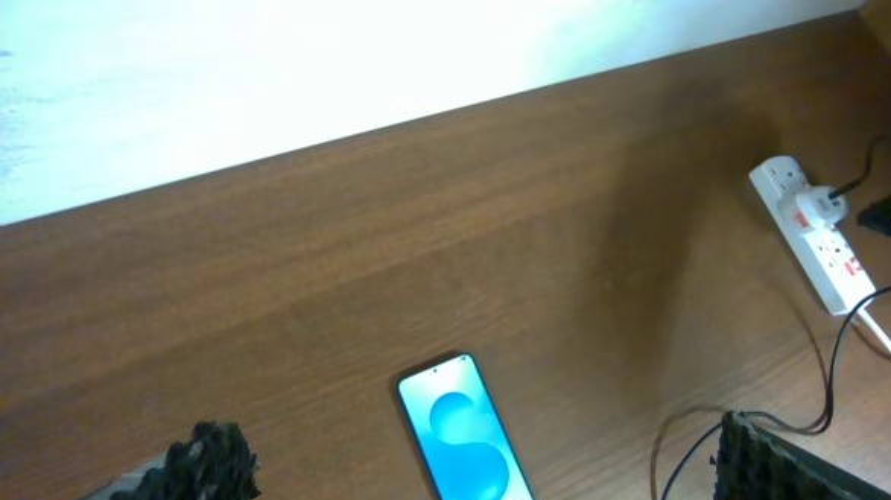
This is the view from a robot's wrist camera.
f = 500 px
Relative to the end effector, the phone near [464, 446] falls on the left.
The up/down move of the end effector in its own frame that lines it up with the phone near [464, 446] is 0.255 metres down.
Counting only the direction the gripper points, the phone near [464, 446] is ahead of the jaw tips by 0.253 metres.
